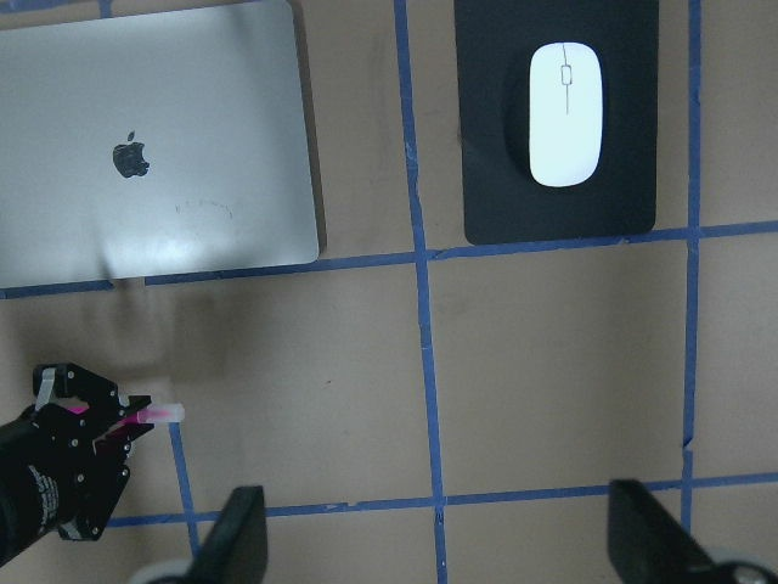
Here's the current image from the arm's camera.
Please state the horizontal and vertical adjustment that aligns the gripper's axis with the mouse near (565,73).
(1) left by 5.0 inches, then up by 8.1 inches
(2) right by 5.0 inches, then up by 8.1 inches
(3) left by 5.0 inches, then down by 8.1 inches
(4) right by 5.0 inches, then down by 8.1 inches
(2)
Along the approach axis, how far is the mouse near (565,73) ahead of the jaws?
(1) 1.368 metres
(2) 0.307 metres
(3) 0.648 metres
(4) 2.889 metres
(2)
